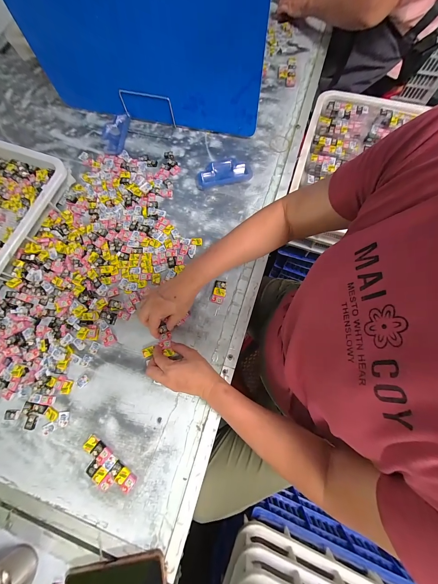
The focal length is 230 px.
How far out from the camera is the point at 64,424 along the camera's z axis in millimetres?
451

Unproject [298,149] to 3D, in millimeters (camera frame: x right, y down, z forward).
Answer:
(219, -391, 621)

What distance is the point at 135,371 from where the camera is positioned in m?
0.477

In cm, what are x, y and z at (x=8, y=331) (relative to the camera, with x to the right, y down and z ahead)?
(-45.1, 8.5, 48.8)

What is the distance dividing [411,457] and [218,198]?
1.869 ft

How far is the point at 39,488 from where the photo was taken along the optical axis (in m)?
0.425

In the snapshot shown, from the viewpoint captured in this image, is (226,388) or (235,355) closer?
(226,388)

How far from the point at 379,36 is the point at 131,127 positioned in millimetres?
801

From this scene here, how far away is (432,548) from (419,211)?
272mm

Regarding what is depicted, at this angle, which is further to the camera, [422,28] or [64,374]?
[422,28]

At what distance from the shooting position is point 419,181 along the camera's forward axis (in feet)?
0.654

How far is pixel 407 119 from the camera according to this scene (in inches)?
26.47

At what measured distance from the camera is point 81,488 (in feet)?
1.386

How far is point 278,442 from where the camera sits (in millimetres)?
332

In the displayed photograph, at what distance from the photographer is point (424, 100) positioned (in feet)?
4.306

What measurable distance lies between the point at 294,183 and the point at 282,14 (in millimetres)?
655

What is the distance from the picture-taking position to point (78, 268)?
0.530m

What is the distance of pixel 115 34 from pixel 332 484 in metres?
0.861

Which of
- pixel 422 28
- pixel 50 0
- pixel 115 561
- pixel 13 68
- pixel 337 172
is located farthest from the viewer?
pixel 13 68

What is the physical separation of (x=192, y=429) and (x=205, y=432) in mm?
27

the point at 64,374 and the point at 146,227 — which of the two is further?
the point at 146,227

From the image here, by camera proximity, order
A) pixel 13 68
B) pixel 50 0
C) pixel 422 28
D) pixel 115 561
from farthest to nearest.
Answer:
pixel 13 68 → pixel 422 28 → pixel 50 0 → pixel 115 561

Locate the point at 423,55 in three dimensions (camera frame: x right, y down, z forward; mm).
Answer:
(656, -755, 727)
